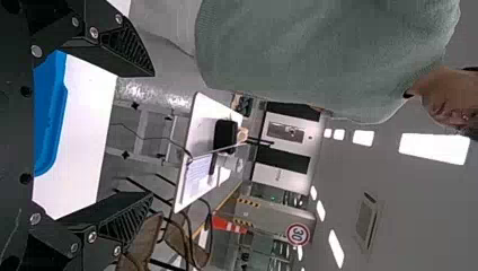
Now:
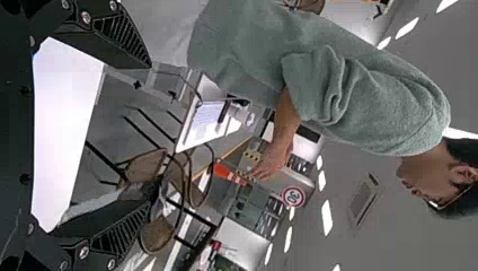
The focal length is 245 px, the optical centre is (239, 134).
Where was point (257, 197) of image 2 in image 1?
[261, 243]
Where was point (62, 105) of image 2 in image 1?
[72, 190]
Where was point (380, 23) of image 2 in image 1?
hidden
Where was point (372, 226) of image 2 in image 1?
[383, 246]
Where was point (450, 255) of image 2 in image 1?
[466, 259]
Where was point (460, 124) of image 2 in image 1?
[429, 129]
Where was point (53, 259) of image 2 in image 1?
on the gripper
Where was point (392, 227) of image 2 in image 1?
[402, 242]
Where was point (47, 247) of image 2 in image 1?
on the gripper
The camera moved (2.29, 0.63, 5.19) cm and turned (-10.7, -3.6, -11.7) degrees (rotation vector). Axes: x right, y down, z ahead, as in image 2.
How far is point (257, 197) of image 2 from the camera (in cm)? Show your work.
Same point in image 1: (261, 243)
Lens distortion: small
Without the rotation = (261, 243) rotated by (10.7, 3.6, 11.7) degrees = (258, 196)
Shift in x = 258 - 257 = 1 px, too small to triangulate
Depth by eye ~ 859.1 cm
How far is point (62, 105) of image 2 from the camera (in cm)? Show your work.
Same point in image 1: (72, 190)
Lens distortion: small
Without the rotation = (72, 190) rotated by (10.7, 3.6, 11.7) degrees = (93, 111)
Shift in x = 93 - 62 = 31 px
Pixels from centre = 93 - 239 = -146 px
Depth = (focal length * move right - pixels from centre * move ahead) / shift = (245 * 2.29 - (-146) * 5.19) / 31 = (561.05 - (-757.74)) / 31 = 1318.79 / 31 = 42.5 cm
